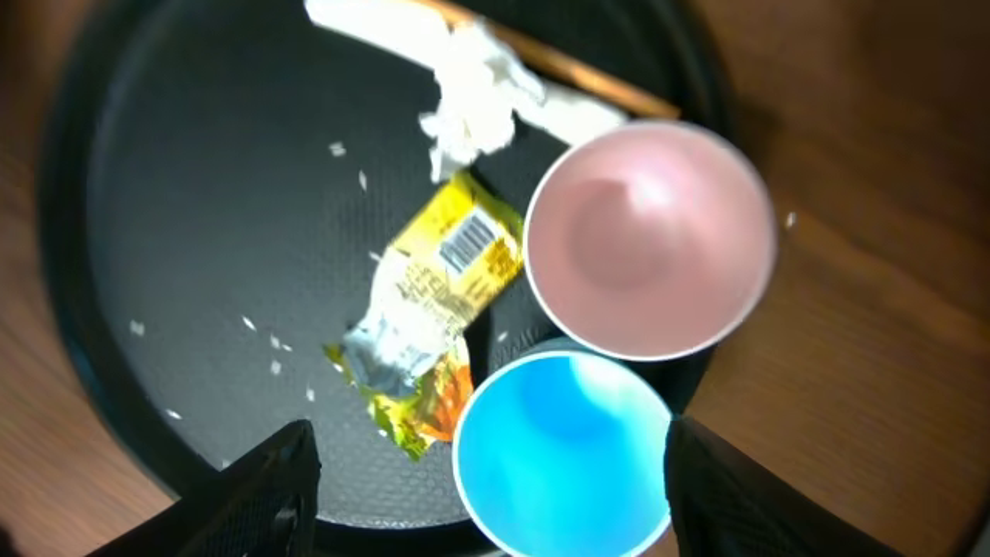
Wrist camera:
Reading the photo right to left like a line of Arabic text, do you come to the shallow black tray @ (214, 225) after or before the photo's centre? Return JSON.
Answer:
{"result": "after"}
Which side of the barcode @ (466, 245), left or right from the camera's view, is nearer to the cup for a hand to reach in? Return JSON.
Answer:
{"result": "right"}
In a copy of this image mirrored left-to-right, is the cup to the right or left of the barcode? Return JSON.
Answer:
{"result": "left"}
